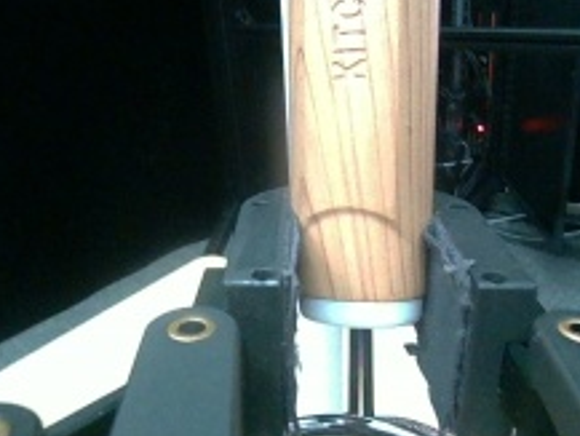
- the point at [271, 423] or the point at [509, 215] farther away: The point at [509, 215].
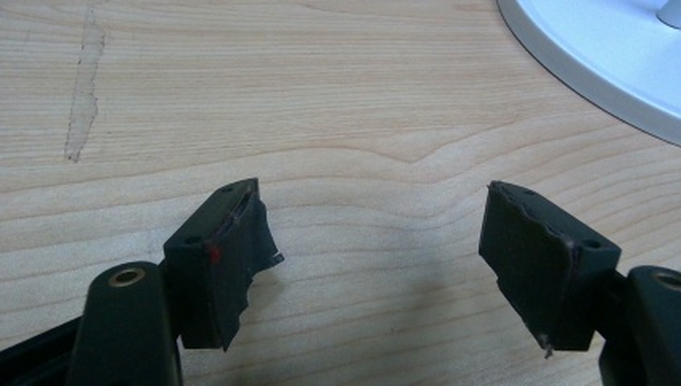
- the point at [289, 254] or the point at [628, 121] farther away: The point at [628, 121].
